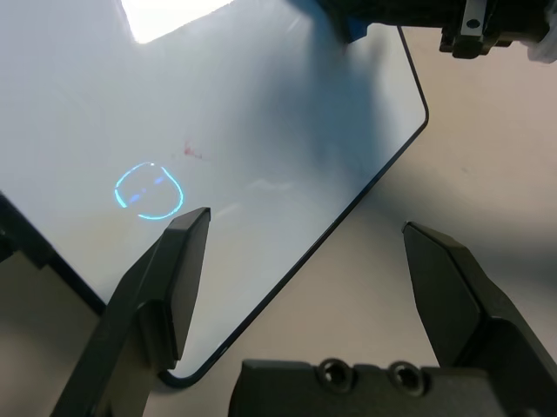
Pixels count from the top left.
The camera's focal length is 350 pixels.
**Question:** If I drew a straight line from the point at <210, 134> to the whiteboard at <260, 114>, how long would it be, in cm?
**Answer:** 4.0 cm

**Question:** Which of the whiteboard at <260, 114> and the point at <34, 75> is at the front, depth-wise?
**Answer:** the point at <34, 75>

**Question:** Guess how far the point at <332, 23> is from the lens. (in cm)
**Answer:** 25.5 cm

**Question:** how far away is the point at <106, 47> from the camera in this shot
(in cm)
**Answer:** 15.3 cm

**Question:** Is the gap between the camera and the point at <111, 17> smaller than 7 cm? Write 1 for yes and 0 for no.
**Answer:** 0

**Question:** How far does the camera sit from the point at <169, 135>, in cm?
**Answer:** 17.7 cm

